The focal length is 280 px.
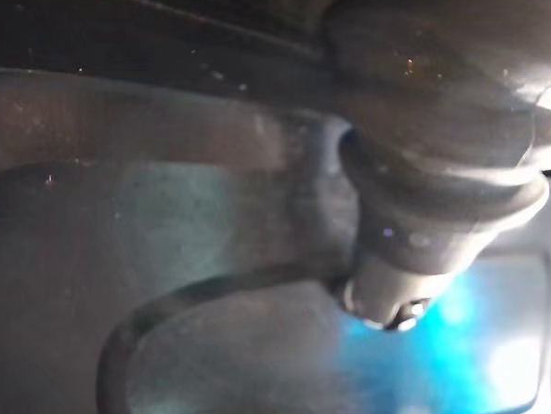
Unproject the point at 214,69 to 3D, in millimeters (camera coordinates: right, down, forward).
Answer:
(-21, -48, 101)

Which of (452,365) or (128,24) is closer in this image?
(128,24)

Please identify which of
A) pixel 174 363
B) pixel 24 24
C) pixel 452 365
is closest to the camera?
pixel 24 24

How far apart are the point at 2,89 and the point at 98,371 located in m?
0.10

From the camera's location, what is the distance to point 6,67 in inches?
3.36

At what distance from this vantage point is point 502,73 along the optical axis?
6.4 cm

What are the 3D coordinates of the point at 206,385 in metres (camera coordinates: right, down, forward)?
(-0.029, 0.076, 0.117)

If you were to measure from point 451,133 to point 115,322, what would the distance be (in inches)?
4.98

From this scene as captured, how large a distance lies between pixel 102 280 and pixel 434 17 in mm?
125

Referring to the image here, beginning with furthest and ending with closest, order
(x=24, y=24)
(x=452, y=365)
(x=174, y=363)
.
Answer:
(x=452, y=365) → (x=174, y=363) → (x=24, y=24)

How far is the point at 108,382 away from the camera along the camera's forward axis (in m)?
0.10

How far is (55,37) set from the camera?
0.09m

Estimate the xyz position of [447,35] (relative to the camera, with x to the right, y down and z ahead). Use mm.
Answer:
(38, -38, 63)

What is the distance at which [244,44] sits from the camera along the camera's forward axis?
0.331 feet

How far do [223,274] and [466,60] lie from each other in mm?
102

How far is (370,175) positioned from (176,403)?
119 millimetres

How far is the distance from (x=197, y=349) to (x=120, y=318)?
32 mm

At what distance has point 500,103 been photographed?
0.07 meters

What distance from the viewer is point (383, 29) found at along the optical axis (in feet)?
0.23

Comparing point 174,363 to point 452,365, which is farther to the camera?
point 452,365

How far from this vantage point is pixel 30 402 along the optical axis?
0.10 metres

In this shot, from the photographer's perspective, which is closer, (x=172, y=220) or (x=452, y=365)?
(x=172, y=220)

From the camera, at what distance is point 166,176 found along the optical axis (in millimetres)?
104
